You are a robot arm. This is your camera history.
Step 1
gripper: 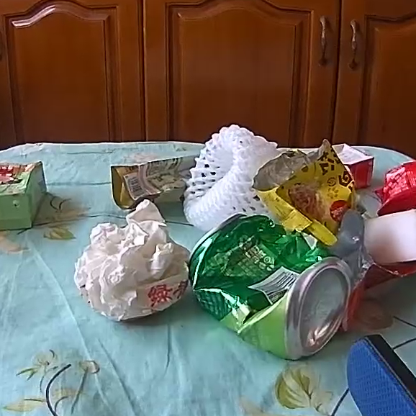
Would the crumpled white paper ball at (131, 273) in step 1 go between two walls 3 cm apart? no
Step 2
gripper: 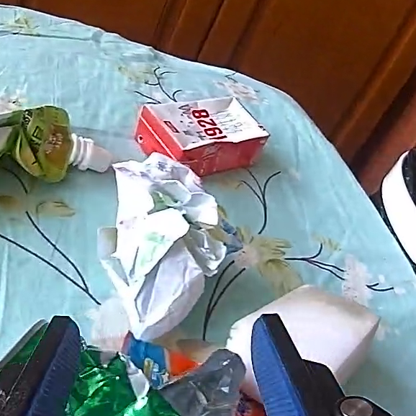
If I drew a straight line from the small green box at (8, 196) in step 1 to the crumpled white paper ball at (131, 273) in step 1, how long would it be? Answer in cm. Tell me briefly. I get 15.2 cm.
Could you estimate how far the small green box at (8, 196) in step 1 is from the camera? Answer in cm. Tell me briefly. The small green box at (8, 196) in step 1 sits about 33.6 cm away.
